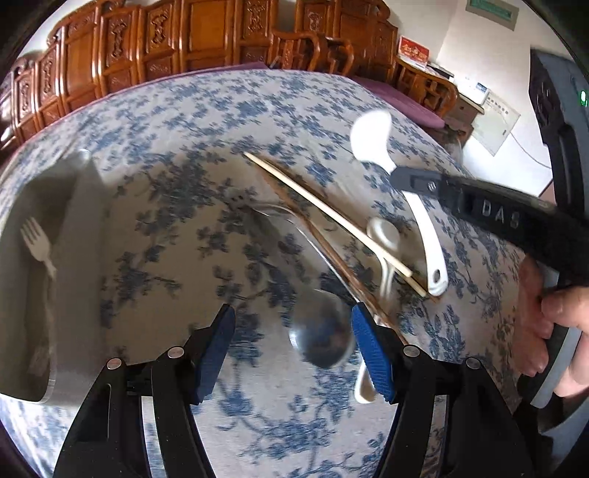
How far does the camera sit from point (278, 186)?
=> 20.1 centimetres
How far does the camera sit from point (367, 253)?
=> 17.6 centimetres
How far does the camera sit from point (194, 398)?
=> 5.9 centimetres
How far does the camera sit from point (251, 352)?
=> 12.4 centimetres
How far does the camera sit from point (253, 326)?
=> 13.3 centimetres
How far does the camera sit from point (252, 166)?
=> 21.3 centimetres
